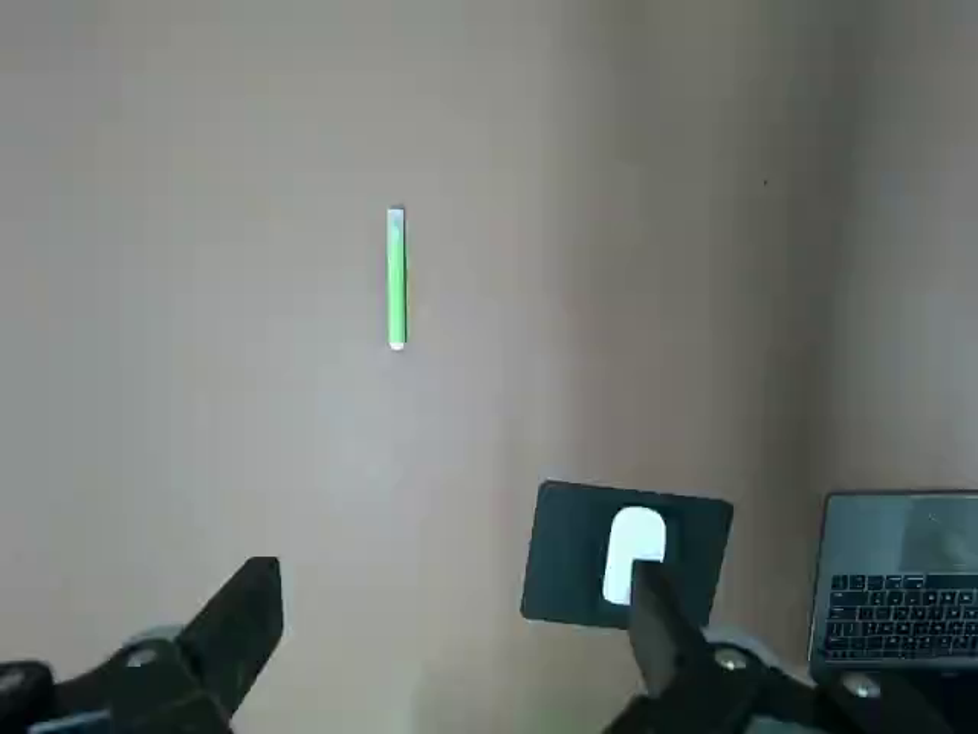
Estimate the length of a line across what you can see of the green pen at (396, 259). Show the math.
True span ~ 13.6 cm
Edges: (395, 207), (398, 350)
Span in pixels = sqrt((398 - 395)**2 + (350 - 207)**2) = 143 px
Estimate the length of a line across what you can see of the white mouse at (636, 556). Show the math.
True span ~ 5.6 cm
Edges: (609, 552), (662, 560)
Span in pixels = sqrt((662 - 609)**2 + (560 - 552)**2) = 54 px
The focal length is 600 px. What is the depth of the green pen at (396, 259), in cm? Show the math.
Depth = focal length * true span / span in pixels = 600 * 13.6 / 143 = 57.1 cm
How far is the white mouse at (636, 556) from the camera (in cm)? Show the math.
Depth = focal length * true span / span in pixels = 600 * 5.6 / 54 = 62.2 cm
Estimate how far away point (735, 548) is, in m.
0.628
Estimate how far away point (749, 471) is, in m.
0.610
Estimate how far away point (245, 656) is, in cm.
12.1
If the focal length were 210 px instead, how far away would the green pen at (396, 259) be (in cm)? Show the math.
Depth = focal length * true span / span in pixels = 210 * 13.6 / 143 = 20.0 cm
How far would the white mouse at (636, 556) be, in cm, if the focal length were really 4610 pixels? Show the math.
Depth = focal length * true span / span in pixels = 4610 * 5.6 / 54 = 478.1 cm
